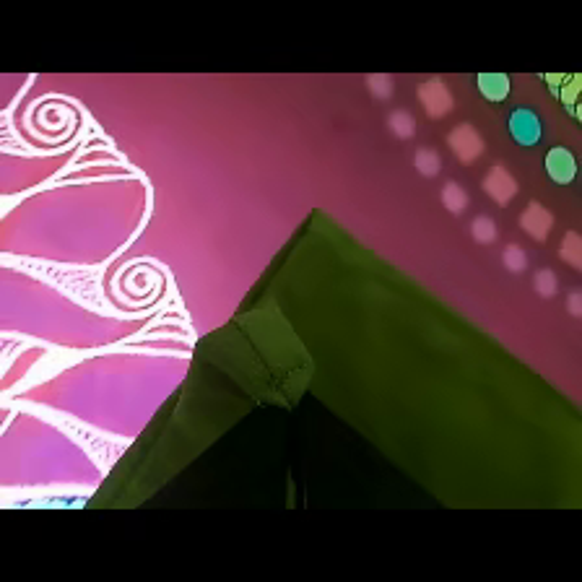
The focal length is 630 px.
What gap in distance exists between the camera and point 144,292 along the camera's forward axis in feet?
0.995

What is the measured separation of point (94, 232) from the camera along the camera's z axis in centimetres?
30.3

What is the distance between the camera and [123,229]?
1.006ft

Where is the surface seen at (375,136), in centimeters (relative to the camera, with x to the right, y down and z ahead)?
(5.8, -9.2, 34.7)

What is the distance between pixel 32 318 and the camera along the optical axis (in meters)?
0.290

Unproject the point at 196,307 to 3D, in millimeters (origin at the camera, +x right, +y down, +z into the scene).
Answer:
(-37, 3, 307)

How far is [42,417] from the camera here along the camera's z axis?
0.931 ft

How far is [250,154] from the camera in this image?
0.328m

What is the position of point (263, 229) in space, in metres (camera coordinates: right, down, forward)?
(-0.004, -0.037, 0.322)

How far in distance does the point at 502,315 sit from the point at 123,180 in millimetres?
216

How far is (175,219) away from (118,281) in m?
0.042

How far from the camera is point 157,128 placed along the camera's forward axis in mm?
319

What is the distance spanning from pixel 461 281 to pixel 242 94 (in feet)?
0.512

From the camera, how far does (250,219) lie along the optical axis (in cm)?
32.2

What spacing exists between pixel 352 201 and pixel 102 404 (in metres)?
0.165

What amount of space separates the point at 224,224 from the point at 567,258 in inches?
7.90

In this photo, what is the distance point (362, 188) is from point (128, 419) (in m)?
0.171

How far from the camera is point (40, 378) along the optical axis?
0.286 meters
